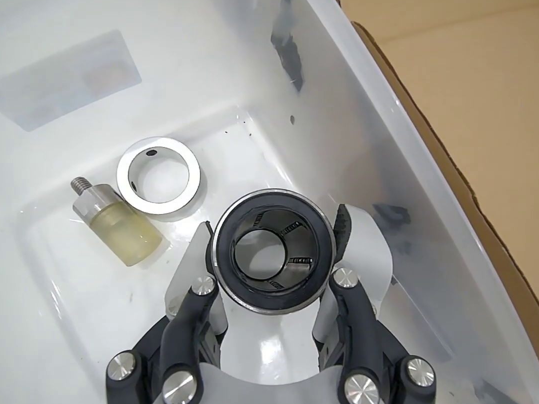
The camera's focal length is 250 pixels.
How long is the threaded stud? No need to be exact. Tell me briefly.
The physical length of the threaded stud comes to roughly 0.07 metres.

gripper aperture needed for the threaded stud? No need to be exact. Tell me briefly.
The threaded stud is roughly 0.02 metres across.

